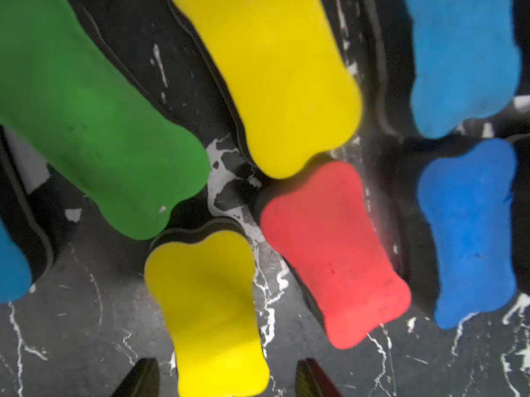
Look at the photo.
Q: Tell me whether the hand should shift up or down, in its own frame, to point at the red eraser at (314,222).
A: Go up.
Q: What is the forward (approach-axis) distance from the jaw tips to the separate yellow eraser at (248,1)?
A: 1.3in ahead.
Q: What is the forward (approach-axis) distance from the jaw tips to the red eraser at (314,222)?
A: 1.0in ahead.
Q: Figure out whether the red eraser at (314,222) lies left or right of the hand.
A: For the red eraser at (314,222), it's right.
